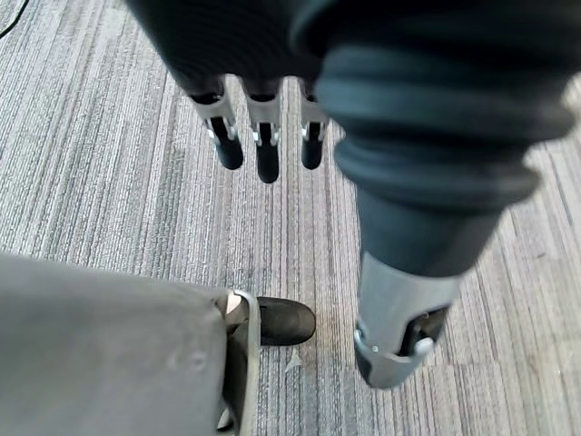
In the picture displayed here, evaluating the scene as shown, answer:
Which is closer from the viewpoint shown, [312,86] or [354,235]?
[312,86]

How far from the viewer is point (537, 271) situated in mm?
550

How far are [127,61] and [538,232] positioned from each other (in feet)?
2.855

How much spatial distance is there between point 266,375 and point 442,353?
0.288 metres

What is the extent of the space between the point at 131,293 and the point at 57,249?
0.386 m

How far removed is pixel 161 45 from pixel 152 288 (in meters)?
0.083

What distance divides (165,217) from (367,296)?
41.1cm

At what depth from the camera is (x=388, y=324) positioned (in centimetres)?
7.3

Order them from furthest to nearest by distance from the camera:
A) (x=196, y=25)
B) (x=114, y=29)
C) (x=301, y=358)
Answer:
(x=114, y=29), (x=301, y=358), (x=196, y=25)

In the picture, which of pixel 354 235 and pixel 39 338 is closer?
pixel 39 338

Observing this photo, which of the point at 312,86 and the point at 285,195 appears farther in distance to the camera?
the point at 285,195

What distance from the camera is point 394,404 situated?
0.409 metres

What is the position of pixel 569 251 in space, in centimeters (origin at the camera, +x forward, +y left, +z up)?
(58.6, -58.0, -5.4)

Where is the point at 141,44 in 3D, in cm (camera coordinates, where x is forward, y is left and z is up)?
(50.4, 28.7, 33.1)

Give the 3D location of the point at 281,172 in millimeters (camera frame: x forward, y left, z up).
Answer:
(488, 29, 96)

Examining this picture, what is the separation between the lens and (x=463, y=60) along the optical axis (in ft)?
0.139

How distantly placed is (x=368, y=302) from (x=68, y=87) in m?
0.596

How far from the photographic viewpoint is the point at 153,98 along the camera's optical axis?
1.562 feet

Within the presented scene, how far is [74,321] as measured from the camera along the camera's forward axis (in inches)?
3.18

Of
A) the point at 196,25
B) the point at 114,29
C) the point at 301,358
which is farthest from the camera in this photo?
the point at 114,29

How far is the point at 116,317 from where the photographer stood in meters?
0.091

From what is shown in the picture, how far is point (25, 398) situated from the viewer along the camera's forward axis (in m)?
0.067

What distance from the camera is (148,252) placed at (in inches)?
15.67
